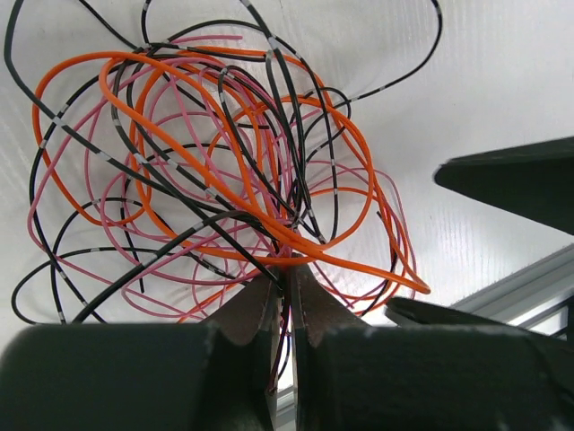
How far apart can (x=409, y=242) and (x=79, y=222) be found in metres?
0.167

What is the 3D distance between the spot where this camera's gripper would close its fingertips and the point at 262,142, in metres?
0.056

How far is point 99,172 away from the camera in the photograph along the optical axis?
5.69 inches

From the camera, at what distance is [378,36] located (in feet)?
0.509

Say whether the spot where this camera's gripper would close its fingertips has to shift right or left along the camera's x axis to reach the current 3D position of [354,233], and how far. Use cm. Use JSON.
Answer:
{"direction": "right", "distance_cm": 4.3}

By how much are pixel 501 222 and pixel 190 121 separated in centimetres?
19.6

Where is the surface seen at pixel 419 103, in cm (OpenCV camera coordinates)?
(7.1, -6.0, 17.1)

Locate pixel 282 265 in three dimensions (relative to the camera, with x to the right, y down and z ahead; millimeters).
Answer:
(2, 15, 125)

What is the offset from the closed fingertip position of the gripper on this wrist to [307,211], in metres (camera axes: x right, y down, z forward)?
(0.015, -0.023, 0.015)

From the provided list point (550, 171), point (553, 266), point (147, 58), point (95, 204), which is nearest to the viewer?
point (550, 171)

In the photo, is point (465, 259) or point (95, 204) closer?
point (95, 204)

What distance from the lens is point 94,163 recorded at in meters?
0.143

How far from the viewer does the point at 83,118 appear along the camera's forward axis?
5.28 inches

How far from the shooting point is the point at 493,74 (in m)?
0.177

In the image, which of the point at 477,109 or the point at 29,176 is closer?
the point at 29,176

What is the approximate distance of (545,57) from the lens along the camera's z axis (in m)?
0.183

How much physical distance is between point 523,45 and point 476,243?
0.368 feet

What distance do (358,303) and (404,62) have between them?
0.428ft

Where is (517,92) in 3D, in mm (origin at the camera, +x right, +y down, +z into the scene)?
(132, -71, 185)

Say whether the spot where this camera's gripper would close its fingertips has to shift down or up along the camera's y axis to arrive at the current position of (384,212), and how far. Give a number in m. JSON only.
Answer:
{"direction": "up", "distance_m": 0.023}

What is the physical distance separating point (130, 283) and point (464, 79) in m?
0.191

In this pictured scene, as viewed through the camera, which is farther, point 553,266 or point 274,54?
point 553,266

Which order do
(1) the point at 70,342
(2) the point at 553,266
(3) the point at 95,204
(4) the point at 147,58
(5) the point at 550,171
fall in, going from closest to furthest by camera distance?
(1) the point at 70,342 < (5) the point at 550,171 < (4) the point at 147,58 < (3) the point at 95,204 < (2) the point at 553,266

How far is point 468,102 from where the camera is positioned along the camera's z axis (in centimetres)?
17.9

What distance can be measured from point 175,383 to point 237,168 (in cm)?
13.8

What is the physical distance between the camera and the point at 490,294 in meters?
0.236

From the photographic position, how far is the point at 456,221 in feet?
0.671
